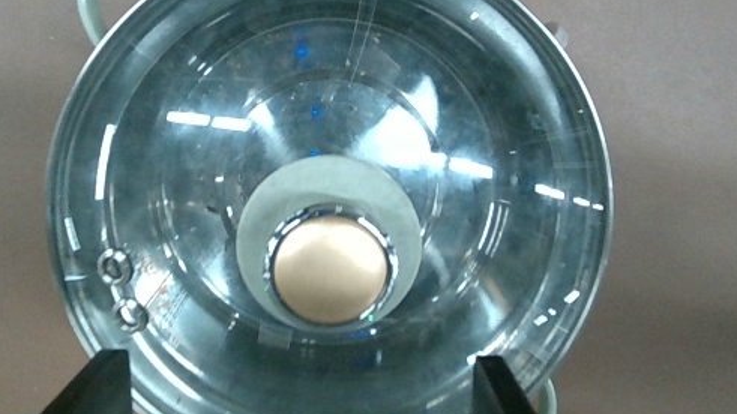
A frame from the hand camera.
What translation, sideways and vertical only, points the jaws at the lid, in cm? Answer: Right 0.7 centimeters, up 5.2 centimeters
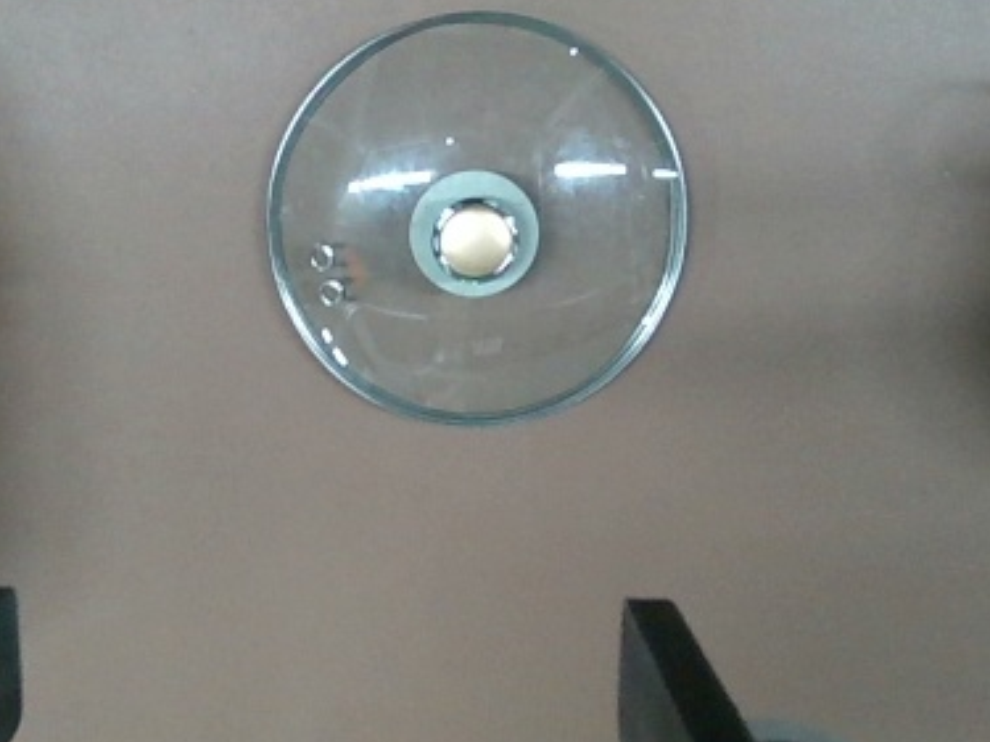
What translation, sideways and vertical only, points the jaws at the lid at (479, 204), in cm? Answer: Right 5.9 centimeters, up 6.2 centimeters
